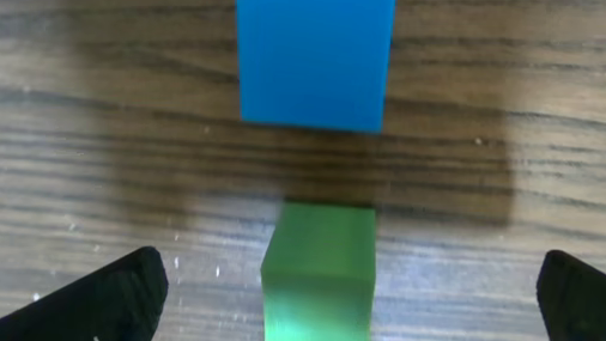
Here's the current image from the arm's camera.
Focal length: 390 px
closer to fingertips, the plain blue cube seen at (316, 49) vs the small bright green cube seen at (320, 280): the small bright green cube
